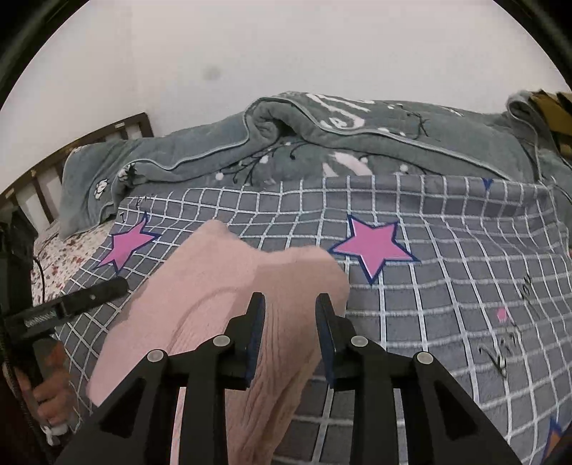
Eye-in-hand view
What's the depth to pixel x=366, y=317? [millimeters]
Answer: Roughly 206 mm
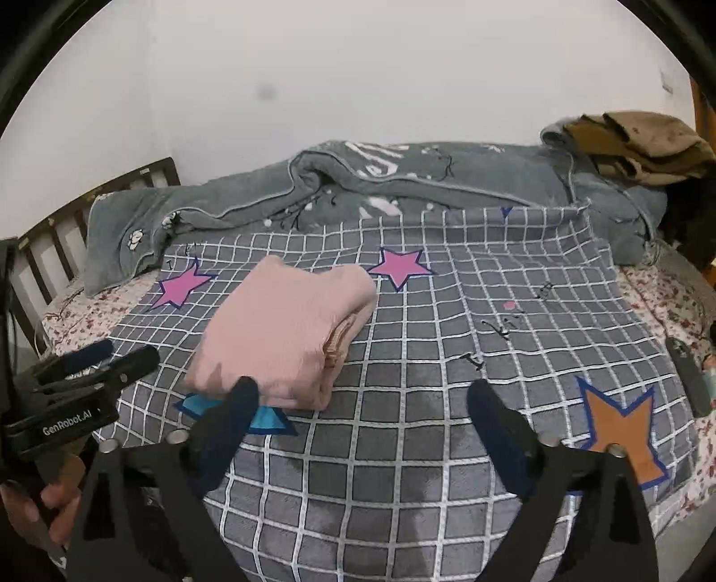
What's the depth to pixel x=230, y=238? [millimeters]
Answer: Roughly 586 mm
